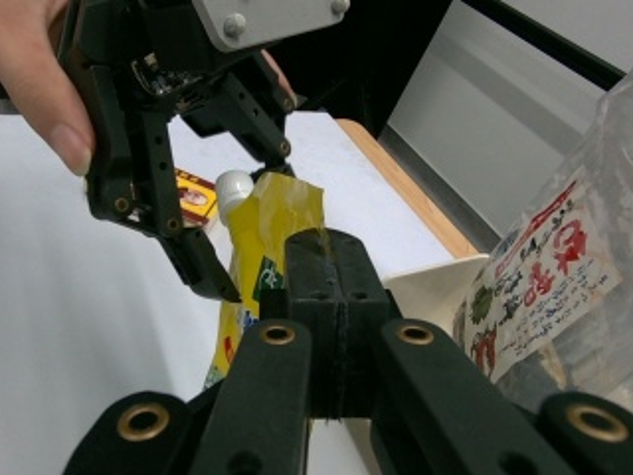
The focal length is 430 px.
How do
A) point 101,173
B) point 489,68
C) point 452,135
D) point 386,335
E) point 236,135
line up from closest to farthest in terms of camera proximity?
point 386,335 → point 101,173 → point 236,135 → point 489,68 → point 452,135

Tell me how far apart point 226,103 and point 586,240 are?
0.181m

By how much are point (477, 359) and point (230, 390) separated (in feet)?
0.801

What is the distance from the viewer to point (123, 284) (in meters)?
0.333

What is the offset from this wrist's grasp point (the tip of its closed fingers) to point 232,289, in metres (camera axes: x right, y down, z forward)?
(-0.037, 0.015, 0.075)

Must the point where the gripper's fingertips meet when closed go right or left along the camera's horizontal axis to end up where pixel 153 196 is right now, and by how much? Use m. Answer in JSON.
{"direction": "left", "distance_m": 0.065}

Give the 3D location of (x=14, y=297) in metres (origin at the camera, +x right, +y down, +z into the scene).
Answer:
(-0.221, 0.044, 0.296)

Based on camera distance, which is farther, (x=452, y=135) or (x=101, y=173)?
(x=452, y=135)

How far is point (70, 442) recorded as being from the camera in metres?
0.246

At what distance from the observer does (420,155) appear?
1743 mm

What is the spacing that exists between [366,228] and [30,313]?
0.327 m

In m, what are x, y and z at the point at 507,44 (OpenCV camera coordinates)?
(0.587, -0.598, 1.373)

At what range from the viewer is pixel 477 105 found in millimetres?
1501

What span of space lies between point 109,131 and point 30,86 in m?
0.030

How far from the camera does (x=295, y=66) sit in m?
1.630

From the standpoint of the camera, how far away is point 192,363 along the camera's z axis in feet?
1.008

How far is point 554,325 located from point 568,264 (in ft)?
0.104

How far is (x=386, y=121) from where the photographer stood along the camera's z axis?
65.19 inches

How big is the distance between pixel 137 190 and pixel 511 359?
0.663 feet

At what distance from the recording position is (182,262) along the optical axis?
18.6cm

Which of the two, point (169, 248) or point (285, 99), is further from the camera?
point (285, 99)

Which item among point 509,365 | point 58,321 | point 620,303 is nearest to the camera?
point 620,303

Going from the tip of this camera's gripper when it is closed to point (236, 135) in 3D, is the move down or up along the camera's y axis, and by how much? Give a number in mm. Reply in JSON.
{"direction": "up", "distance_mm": 58}

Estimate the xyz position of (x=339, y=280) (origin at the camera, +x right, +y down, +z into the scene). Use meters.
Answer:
(0.005, 0.009, 0.090)

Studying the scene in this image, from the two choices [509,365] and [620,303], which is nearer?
[620,303]

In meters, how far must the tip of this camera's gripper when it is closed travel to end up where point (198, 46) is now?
0.089

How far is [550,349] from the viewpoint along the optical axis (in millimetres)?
206
